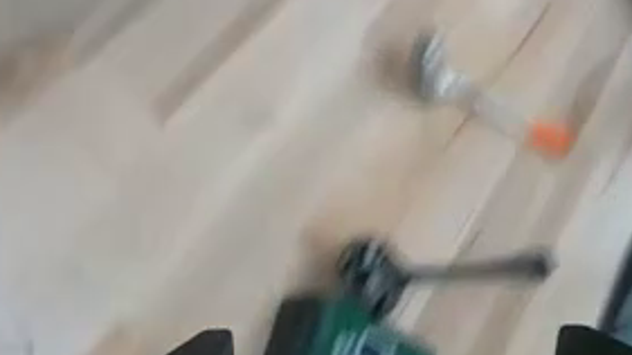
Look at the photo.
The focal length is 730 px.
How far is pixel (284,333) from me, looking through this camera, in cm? 34.4 cm
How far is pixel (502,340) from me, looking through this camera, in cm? 45.2 cm
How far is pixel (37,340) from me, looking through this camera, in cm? 28.8 cm
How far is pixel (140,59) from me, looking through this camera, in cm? 33.9 cm
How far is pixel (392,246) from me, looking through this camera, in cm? 40.8 cm
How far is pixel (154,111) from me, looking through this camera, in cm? 33.8 cm
